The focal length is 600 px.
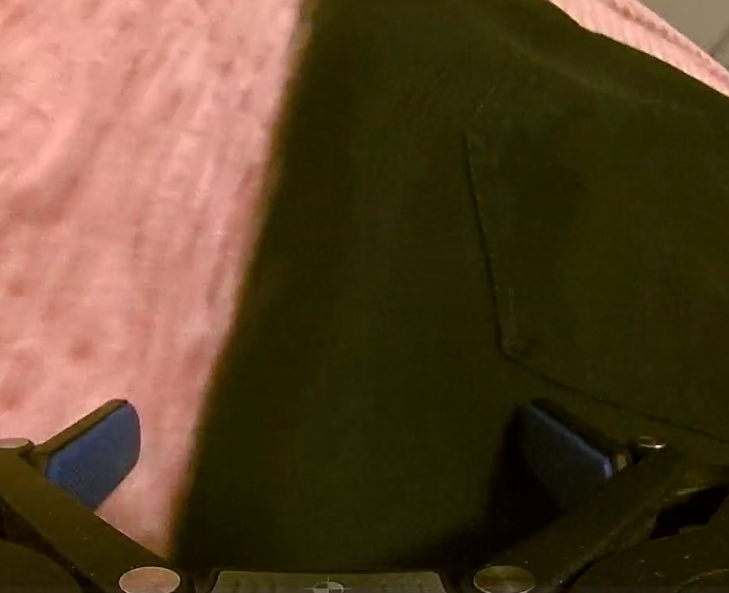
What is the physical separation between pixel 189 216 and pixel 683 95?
0.216 meters

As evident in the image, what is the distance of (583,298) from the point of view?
0.544ft

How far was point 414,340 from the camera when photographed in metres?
0.144

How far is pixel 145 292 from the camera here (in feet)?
0.536

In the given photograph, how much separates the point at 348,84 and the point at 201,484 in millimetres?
119

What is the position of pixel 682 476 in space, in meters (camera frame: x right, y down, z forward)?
(0.053, 0.030, 0.087)

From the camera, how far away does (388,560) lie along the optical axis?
0.385ft

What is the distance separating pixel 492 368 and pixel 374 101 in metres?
0.084

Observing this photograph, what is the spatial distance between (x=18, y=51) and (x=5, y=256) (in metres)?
0.092

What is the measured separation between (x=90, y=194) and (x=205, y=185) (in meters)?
0.038

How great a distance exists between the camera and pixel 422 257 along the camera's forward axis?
6.06 inches

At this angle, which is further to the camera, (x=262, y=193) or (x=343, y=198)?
(x=262, y=193)

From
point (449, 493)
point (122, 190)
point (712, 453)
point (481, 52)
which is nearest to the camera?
point (449, 493)

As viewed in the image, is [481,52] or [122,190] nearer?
[122,190]

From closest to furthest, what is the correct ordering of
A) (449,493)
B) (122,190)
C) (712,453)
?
(449,493) → (712,453) → (122,190)

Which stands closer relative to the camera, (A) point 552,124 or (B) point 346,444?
(B) point 346,444

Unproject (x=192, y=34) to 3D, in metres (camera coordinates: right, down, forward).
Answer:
(-0.068, -0.104, 0.218)

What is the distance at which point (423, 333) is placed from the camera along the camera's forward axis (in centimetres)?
14.5

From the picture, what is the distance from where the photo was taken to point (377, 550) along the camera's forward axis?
11.8cm

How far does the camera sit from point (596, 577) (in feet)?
0.204

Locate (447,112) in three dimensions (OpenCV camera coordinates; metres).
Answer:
(0.026, -0.057, 0.180)

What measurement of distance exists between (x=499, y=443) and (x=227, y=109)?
14.7 cm

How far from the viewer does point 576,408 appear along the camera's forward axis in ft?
0.488
